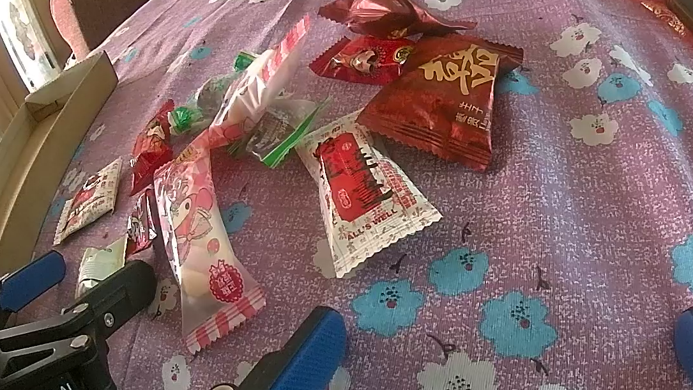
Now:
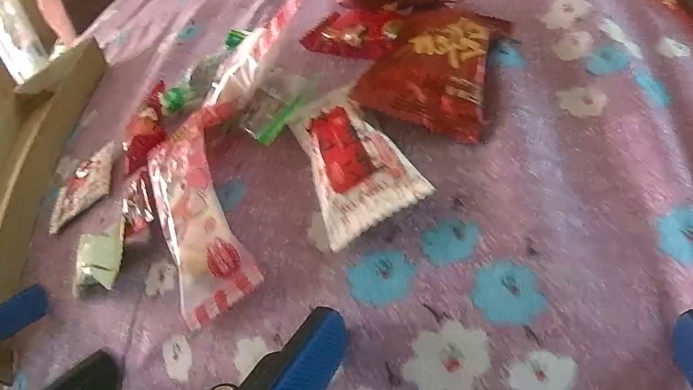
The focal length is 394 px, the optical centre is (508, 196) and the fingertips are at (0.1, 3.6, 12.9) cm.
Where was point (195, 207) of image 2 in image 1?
[199, 227]
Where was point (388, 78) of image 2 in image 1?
[397, 103]
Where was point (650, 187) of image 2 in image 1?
[664, 215]
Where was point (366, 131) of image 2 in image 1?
[375, 157]
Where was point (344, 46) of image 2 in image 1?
[353, 71]
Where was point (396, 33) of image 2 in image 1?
[405, 59]
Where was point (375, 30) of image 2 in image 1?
[384, 55]
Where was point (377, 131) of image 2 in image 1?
[385, 158]
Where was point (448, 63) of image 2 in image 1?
[458, 90]
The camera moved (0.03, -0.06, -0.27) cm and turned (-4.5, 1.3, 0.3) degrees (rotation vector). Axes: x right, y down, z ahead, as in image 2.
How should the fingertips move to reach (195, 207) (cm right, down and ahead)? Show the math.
In image 1: (199, 227)
Lens distortion: too large to triangulate
Estimated depth ≈ 11.0 cm
Right of the camera ≈ -11.4 cm
Down from the camera ≈ 0.4 cm
From the fingertips = (right, down, depth) - fingertips = (-11.4, 0.4, 11.0) - (0.1, 3.6, 12.9) = (-11.5, -3.2, -1.9) cm
Between the fingers? no
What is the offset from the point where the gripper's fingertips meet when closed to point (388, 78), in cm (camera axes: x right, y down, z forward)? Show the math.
In image 1: (397, 103)
Lens distortion: small
With the camera's turn undone = (397, 103) rotated by (4.5, -1.3, -0.3) degrees = (384, 70)
Disparity in y = 70 - 78 = -8 px, too small to triangulate
Estimated depth ≈ 14.2 cm
Right of the camera ≈ -4.6 cm
Down from the camera ≈ -4.5 cm
From the fingertips = (right, down, depth) - fingertips = (-4.6, -4.5, 14.2) - (0.1, 3.6, 12.9) = (-4.7, -8.1, 1.3) cm
Between the fingers? no
